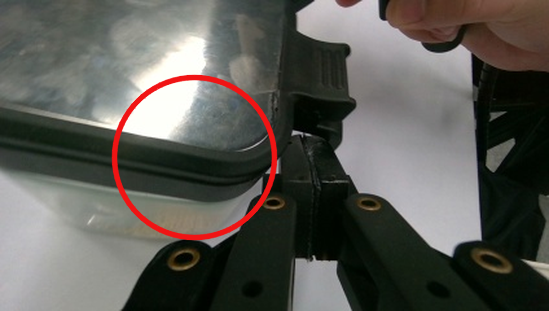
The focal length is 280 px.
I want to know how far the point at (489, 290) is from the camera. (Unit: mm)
It's 49 mm away.
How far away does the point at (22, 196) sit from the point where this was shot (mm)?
I'd estimate 117 mm.
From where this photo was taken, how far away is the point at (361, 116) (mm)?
That's 205 mm.
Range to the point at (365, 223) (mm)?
65 mm.
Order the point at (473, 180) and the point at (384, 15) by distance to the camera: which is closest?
Looks like the point at (384, 15).
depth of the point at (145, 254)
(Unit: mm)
I'd say 123 mm.
